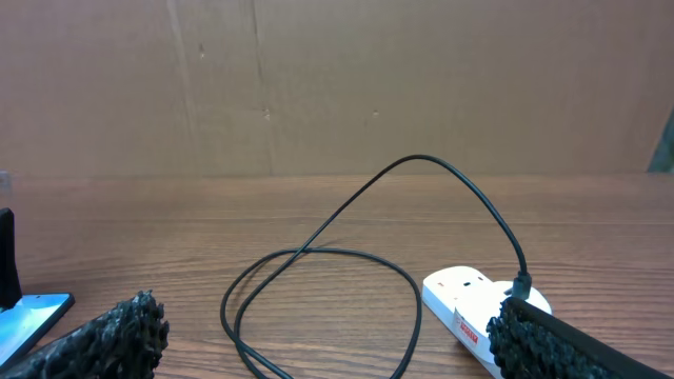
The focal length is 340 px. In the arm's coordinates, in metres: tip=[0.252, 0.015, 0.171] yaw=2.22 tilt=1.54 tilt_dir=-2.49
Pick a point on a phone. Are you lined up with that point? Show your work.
Phone: pixel (28, 320)
Going straight down, the gripper lands: below the picture
Gap right in the picture ≈ -0.309 m
Gap up in the picture ≈ 0.167 m
Picture right, in the arm's axes = (cos(yaw), sin(yaw)) = (cos(2.22), sin(2.22)) = (-0.605, 0.797)
Picture up, in the arm's axes = (-sin(yaw), cos(yaw)) = (-0.797, -0.605)
Move = gap right × picture right + gap up × picture up = -0.309 × (-0.605, 0.797) + 0.167 × (-0.797, -0.605) = (0.054, -0.347) m
Goal = tip + move = (0.252, 0.015) + (0.054, -0.347) = (0.306, -0.332) m
Distance to move = √(0.054² + (-0.347)²) = 0.351 m
Lined up (within 0.02 m)? 0.351 ≥ 0.02, so no
